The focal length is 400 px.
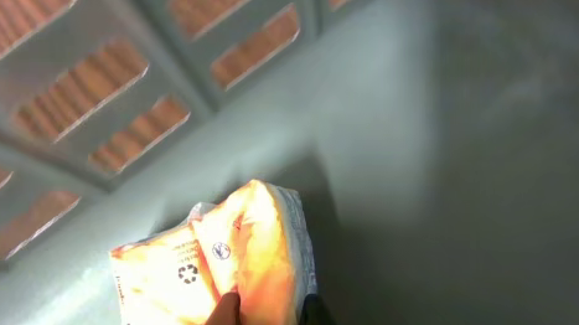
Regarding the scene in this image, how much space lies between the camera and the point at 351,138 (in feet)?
0.376

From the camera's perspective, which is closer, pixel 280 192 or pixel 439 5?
pixel 280 192

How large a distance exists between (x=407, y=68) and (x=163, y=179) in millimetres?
76

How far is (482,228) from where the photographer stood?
0.107m

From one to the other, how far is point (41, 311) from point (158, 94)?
7.4cm

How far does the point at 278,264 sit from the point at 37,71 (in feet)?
0.183

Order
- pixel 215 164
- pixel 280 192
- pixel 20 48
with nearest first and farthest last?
1. pixel 20 48
2. pixel 280 192
3. pixel 215 164

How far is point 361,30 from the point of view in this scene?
11.6 centimetres

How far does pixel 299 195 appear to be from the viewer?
0.366 ft

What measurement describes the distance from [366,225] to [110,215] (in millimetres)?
71

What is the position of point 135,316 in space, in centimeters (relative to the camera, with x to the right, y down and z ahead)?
(-3.9, 3.9, 9.8)

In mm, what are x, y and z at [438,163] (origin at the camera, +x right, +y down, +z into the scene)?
(40, 0, 112)

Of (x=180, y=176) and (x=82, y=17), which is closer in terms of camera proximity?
(x=82, y=17)

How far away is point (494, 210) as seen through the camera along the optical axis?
10.8cm

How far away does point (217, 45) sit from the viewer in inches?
3.50

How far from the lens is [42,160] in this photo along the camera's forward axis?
3.27 inches

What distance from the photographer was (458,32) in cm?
12.0

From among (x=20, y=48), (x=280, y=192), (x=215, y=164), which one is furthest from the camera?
(x=215, y=164)

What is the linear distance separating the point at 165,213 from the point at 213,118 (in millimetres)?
30

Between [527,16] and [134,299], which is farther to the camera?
[527,16]

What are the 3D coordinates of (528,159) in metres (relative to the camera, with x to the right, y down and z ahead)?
(0.064, -0.001, 0.111)

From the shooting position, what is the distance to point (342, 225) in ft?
0.359

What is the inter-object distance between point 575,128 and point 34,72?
0.129 metres
